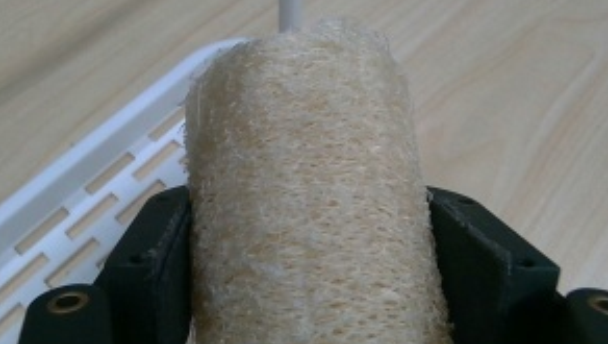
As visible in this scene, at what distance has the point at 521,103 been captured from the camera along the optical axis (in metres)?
0.20

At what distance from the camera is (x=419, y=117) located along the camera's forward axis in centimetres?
19.3

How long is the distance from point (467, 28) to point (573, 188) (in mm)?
87

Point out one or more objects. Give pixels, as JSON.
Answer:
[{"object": "tan loofah sponge roll", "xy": [311, 244]}]

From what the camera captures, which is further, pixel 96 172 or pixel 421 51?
pixel 421 51

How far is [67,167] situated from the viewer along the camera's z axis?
154 mm

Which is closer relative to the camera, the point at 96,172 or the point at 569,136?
the point at 96,172

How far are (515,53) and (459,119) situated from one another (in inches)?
1.93

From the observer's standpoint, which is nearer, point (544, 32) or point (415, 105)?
point (415, 105)

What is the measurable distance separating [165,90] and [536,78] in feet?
0.52

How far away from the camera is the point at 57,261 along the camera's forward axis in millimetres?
151

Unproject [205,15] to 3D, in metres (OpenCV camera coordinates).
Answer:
(-0.047, -0.073, 0.213)

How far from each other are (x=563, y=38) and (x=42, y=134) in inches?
9.24

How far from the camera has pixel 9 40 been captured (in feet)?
0.65

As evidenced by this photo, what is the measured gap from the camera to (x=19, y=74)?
0.19 m

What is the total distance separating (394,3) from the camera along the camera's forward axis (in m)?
0.22

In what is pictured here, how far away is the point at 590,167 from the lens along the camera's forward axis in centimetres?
18.8

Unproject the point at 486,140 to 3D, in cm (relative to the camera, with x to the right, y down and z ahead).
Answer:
(7.3, -1.2, 19.0)
